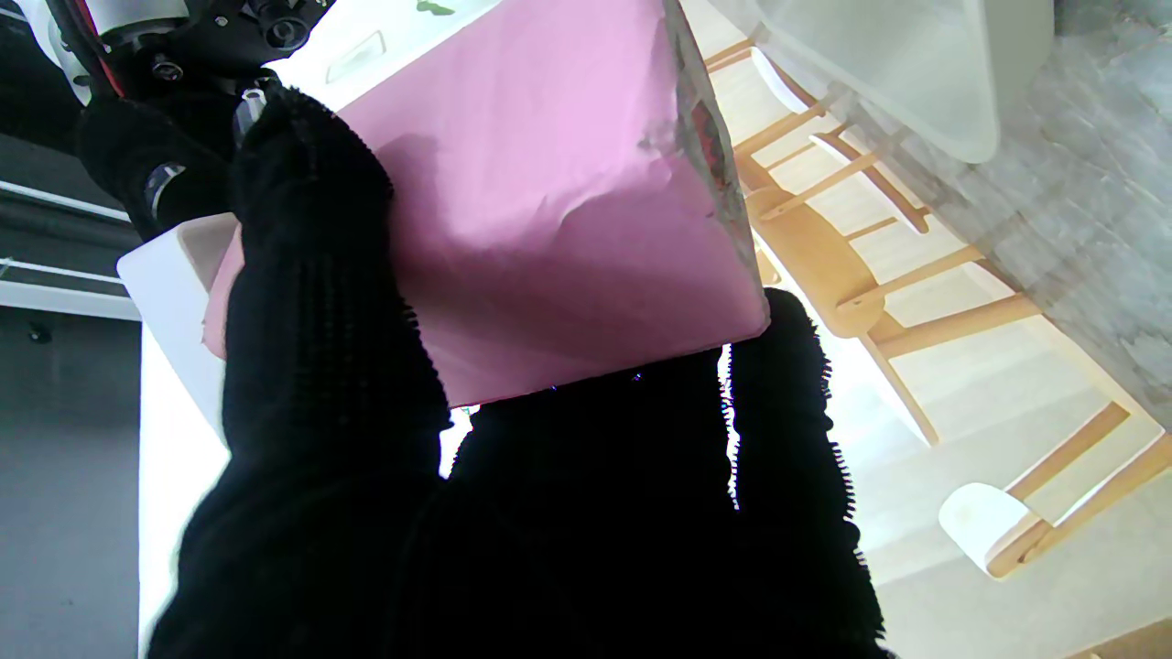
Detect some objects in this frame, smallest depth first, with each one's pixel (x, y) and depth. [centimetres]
- white plastic tray: [946, 70]; 22.8 cm
- wooden chair: [993, 526]; 31.3 cm
- wooden chair: [822, 262]; 43.1 cm

